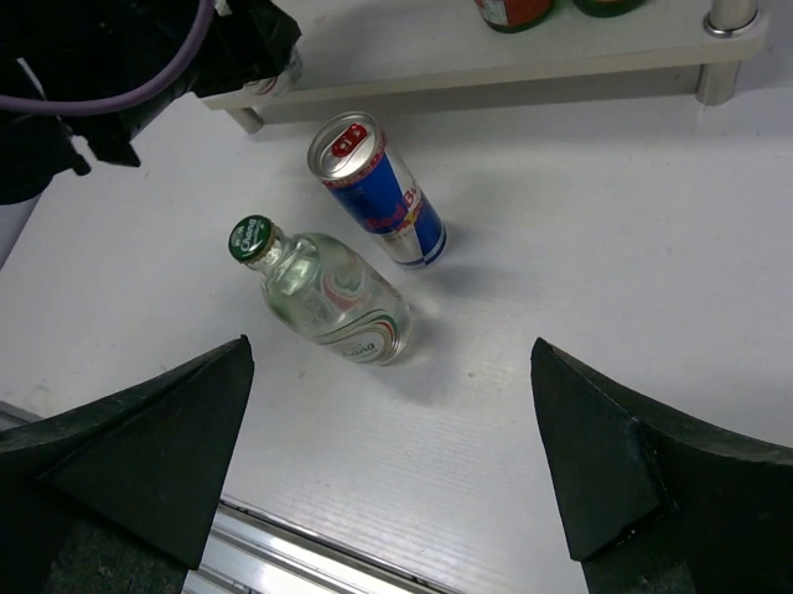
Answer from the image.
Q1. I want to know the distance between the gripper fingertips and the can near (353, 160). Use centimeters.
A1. 18.0 centimeters.

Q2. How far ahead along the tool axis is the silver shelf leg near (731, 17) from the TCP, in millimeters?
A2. 242 millimeters.

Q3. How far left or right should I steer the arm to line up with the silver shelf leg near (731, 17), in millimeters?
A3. Right: 204 millimeters.

